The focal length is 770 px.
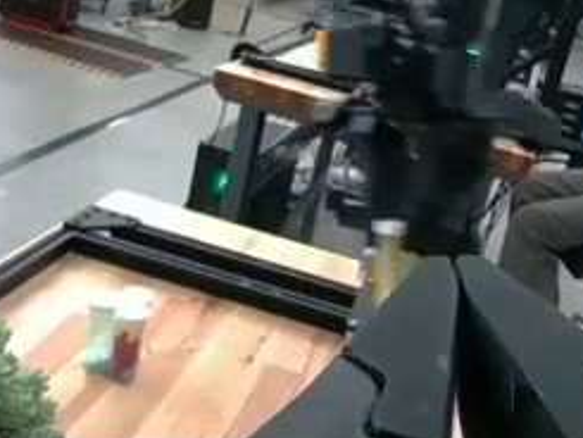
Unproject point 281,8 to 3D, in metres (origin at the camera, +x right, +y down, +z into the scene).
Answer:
(-0.056, -1.437, 5.224)

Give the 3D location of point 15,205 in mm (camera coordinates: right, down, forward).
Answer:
(-944, -52, 2826)

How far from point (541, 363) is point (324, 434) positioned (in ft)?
0.08

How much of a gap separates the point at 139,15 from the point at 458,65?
5.66 m

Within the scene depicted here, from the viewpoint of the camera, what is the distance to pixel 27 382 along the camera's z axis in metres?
0.44

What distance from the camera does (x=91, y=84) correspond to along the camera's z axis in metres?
4.34

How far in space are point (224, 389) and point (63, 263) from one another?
24.4cm

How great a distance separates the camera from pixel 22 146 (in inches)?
131.66

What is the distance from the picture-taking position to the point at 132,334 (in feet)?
2.10

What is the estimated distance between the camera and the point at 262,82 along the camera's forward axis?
5.815ft

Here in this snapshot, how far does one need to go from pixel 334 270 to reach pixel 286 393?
237 millimetres

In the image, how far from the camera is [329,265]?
89.5 cm

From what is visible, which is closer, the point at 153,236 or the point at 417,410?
the point at 417,410

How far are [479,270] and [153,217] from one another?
83.4 centimetres

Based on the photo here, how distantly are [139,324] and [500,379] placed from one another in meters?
0.58

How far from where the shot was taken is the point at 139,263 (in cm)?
81.8

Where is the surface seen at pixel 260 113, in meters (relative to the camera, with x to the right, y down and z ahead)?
(-0.069, -0.254, 1.855)

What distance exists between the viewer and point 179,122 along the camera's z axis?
4.03m

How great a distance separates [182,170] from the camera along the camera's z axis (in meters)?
3.44

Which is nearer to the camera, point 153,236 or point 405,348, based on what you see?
point 405,348
